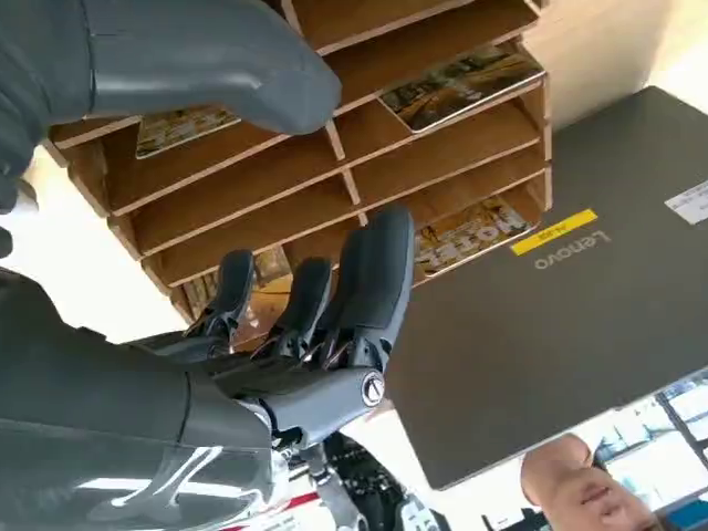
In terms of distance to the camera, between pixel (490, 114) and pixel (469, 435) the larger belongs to pixel (469, 435).
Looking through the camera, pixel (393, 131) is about 8.7 in away.
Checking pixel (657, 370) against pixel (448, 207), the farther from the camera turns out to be pixel (657, 370).
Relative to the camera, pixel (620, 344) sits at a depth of 13.0 in.
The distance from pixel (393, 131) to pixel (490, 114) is 2.5 in.
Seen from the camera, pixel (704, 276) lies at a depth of 13.4 in.
